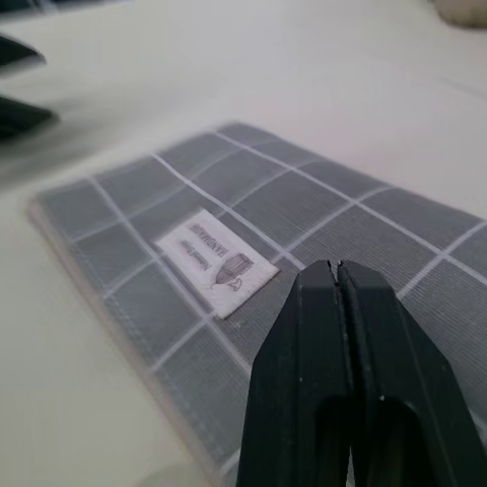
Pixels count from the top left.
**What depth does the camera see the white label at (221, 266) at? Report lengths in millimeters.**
Depth: 137 millimeters.

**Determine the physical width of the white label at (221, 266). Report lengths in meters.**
I'd say 0.024 meters.

